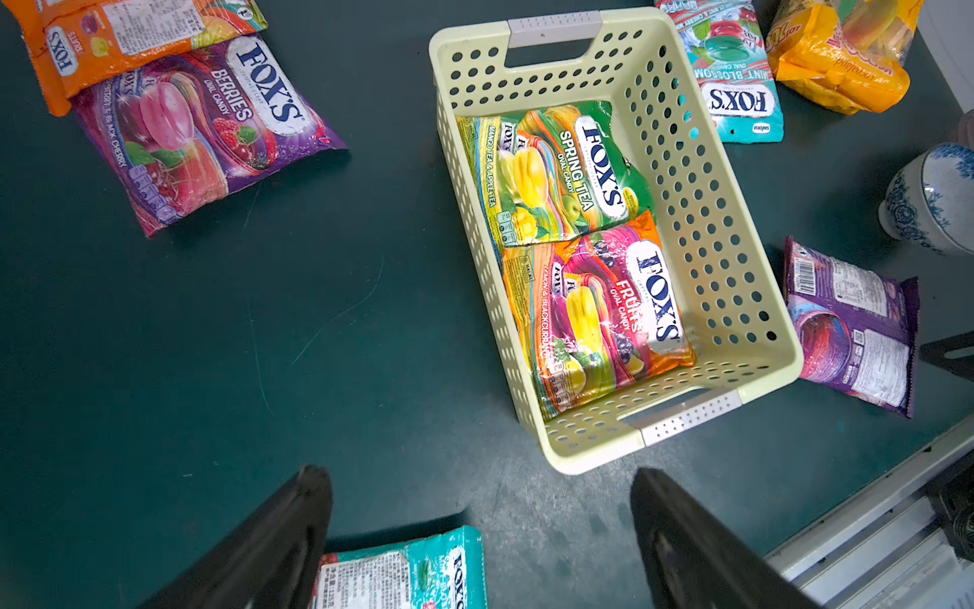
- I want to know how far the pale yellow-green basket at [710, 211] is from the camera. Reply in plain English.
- In this image, the depth of the pale yellow-green basket at [710, 211] is roughly 28.3 centimetres.
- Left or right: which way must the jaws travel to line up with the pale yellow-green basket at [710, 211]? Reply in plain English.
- The side of the gripper that the pale yellow-green basket at [710, 211] is on is the right.
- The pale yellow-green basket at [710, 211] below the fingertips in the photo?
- No.
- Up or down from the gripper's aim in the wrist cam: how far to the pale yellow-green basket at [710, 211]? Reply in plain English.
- According to the wrist camera, the pale yellow-green basket at [710, 211] sits relative to the claw's center line at 1.8 centimetres up.
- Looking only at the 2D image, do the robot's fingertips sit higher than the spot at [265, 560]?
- Yes.
